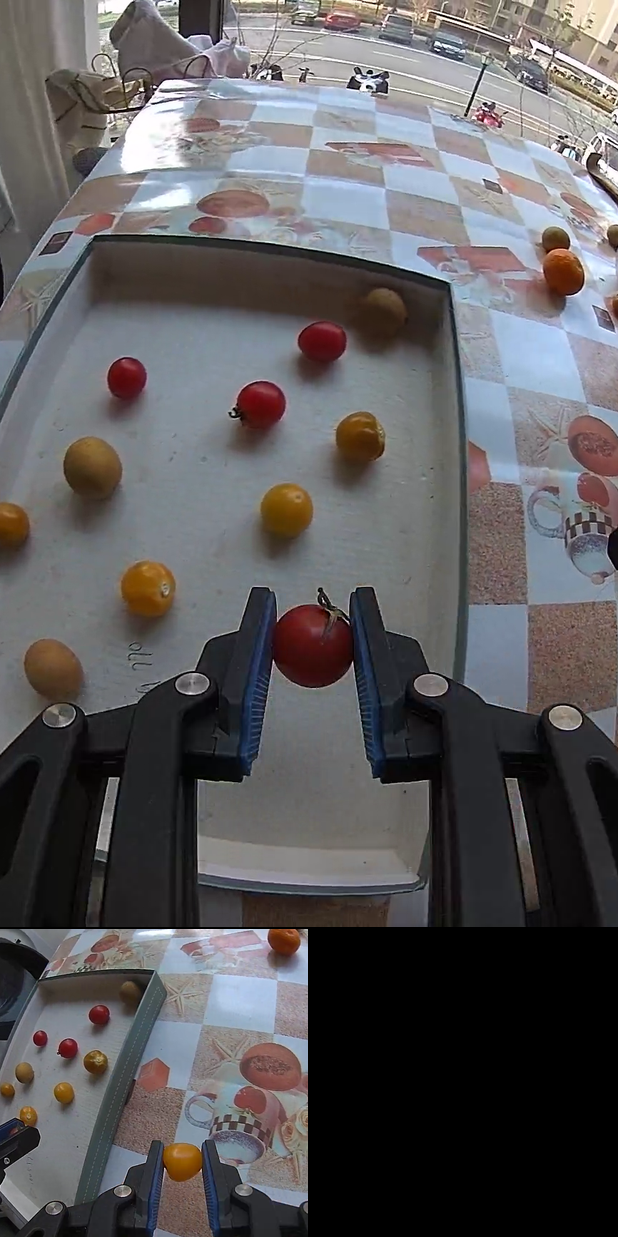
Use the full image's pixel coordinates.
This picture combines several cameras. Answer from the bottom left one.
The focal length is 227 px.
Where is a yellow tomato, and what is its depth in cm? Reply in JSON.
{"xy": [182, 1162], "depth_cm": 11.1}
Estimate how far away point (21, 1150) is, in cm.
13.5
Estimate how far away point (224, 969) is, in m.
0.212
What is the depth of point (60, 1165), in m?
0.207
